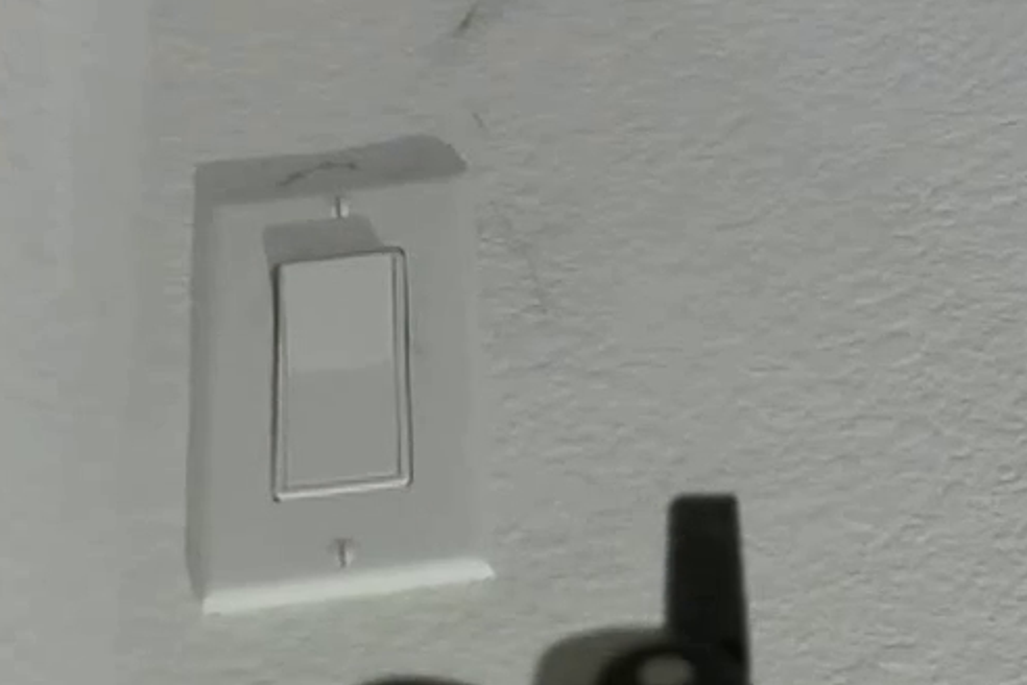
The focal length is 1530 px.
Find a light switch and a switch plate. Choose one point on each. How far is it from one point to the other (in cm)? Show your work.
Light switch: at (343, 410), depth ≈ 37.2 cm
Switch plate: at (335, 237), depth ≈ 39.4 cm
Gap across the image ≈ 4.5 cm
Depth gap = 39.4 − 37.2 = 2.2 cm
Distance = √(gap across the image² + depth gap²) = √(4.5² + 2.2²) = 5.0 cm
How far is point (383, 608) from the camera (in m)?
0.353
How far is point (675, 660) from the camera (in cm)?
12.5
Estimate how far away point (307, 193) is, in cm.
40.2
